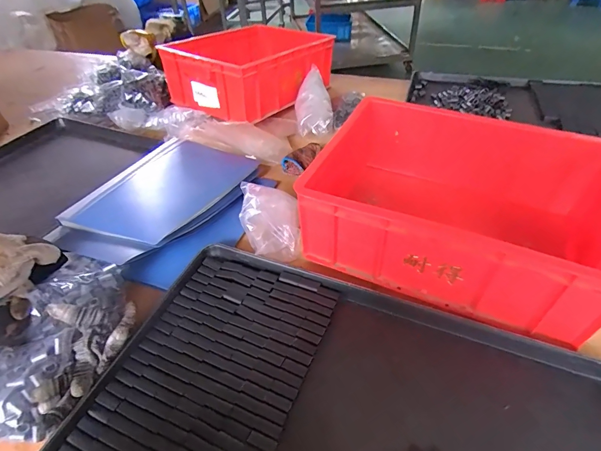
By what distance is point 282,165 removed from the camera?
78.9 cm

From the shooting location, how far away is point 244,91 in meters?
0.835

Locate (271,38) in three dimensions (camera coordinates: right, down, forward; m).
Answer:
(-0.085, -0.552, 1.081)

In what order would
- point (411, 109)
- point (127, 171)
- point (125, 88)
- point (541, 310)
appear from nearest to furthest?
1. point (541, 310)
2. point (411, 109)
3. point (127, 171)
4. point (125, 88)

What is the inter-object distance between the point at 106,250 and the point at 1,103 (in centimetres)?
107.7

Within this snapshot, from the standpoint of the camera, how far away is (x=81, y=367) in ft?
1.484

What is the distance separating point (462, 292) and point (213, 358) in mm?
341

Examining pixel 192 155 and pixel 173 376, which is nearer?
pixel 173 376

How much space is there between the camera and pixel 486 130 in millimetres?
623

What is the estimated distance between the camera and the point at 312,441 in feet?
1.327

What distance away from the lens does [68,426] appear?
0.418 metres

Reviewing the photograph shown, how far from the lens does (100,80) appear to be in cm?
107.9

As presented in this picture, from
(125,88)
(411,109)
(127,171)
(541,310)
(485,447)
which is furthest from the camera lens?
(125,88)

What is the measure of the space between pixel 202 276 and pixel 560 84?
3.565ft

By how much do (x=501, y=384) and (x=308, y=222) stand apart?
32.2 cm

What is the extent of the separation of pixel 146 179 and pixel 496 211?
0.679 m

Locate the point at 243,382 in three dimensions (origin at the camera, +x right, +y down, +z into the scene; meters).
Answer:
(-0.070, 0.192, 0.449)

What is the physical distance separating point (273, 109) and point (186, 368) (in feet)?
2.221

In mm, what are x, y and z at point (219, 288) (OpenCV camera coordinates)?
(-122, 95, 551)

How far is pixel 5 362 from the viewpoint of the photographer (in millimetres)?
434

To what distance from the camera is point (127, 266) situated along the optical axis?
573mm

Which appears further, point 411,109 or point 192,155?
point 192,155

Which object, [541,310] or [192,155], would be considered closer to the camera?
[541,310]
